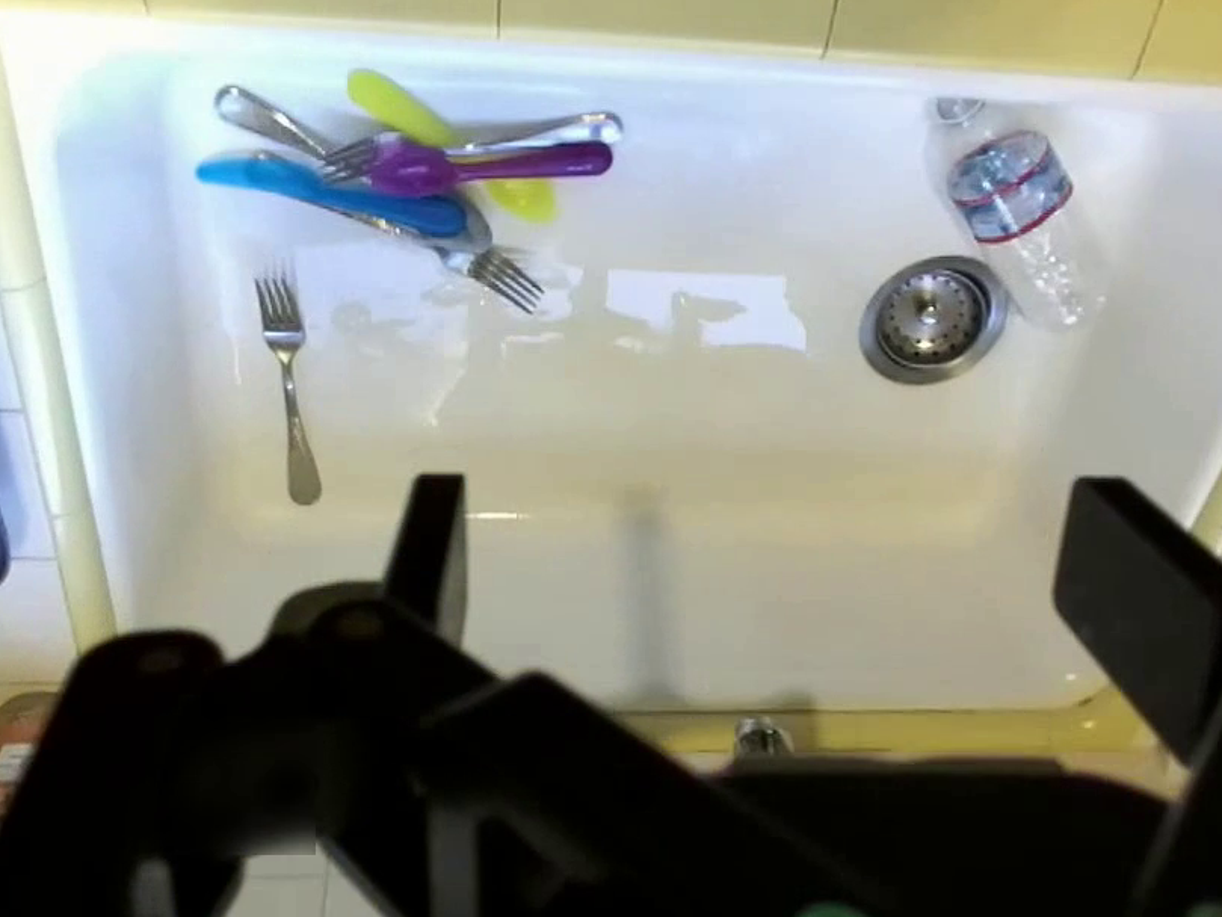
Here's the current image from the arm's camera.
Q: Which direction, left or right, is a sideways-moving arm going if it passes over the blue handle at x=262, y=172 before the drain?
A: right
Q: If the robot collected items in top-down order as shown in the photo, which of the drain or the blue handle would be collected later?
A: the drain
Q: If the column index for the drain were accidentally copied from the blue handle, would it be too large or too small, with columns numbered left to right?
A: too small
